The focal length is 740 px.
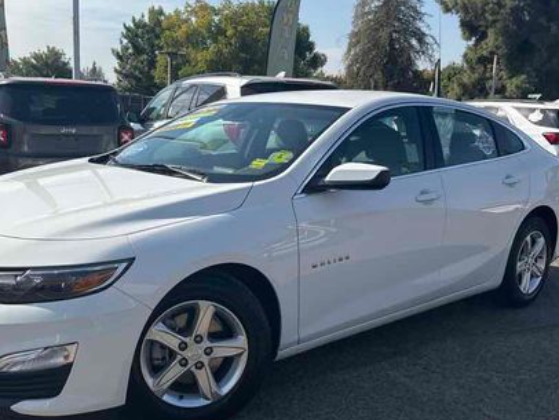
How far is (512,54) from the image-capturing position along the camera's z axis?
111 ft

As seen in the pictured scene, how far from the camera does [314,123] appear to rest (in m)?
4.34

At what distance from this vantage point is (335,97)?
15.8 feet

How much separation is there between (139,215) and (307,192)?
0.96 metres

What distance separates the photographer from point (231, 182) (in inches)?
150

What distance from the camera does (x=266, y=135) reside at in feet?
14.4

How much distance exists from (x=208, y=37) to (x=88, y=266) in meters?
49.7

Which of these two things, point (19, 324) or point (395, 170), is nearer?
point (19, 324)

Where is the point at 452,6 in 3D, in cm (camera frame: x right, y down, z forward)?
(811, -961, 3579)

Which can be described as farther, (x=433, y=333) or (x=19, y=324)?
(x=433, y=333)

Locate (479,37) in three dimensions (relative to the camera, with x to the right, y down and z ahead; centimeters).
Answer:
(954, -824, 3639)

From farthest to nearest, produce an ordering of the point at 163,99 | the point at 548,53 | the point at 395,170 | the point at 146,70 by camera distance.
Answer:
the point at 146,70 → the point at 548,53 → the point at 163,99 → the point at 395,170

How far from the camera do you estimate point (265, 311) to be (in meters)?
3.74

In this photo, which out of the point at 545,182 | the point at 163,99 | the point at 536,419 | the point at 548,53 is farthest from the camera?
the point at 548,53

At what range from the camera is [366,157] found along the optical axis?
14.4ft

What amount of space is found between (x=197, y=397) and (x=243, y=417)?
1.00 feet

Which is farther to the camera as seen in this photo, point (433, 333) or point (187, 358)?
point (433, 333)

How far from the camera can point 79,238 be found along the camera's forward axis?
3.15 metres

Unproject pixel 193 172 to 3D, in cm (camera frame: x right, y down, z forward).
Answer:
(-48, -20, 405)

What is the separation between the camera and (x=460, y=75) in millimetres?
38861

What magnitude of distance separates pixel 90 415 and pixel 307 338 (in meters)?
1.26

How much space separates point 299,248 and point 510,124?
283cm

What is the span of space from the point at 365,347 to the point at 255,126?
157cm
